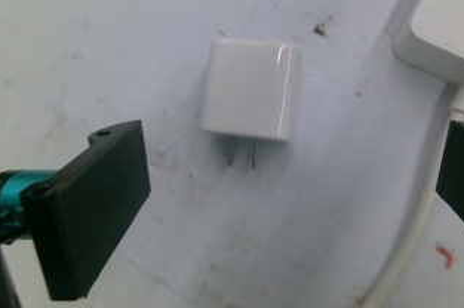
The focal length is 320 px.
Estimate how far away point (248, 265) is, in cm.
17.4
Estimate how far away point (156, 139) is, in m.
0.19
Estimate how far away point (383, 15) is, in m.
0.18
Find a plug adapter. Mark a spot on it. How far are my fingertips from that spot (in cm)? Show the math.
Where the fingertips would meet: pixel (291, 151), depth ≈ 11.4 cm
Plug adapter: pixel (254, 73), depth ≈ 15.4 cm
Forward = object depth - fingertip depth = 15.4 - 11.4 = 4.0 cm
Right of the fingertips ≈ -1.4 cm
Down from the fingertips ≈ -3.5 cm
Straight-line distance = sqrt(forward^2 + right^2 + down^2) = sqrt(4.0^2 + (-1.4)^2 + (-3.5)^2) = 5.5 cm
